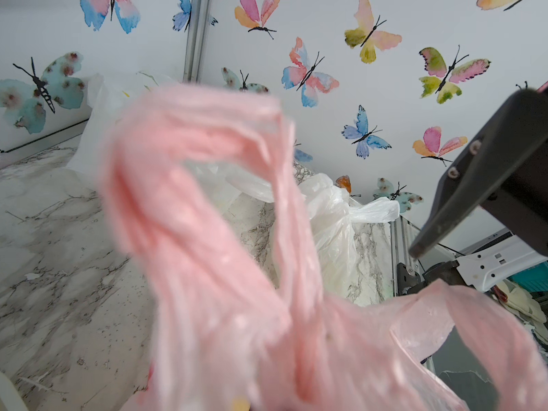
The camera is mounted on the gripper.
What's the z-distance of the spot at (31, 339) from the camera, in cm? 27.1 centimeters
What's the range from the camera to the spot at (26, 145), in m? 0.408 meters
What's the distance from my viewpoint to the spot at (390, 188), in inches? 27.7 inches
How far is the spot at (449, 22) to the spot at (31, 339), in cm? 81.1 centimeters
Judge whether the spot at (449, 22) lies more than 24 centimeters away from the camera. yes
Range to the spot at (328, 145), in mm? 694 millimeters
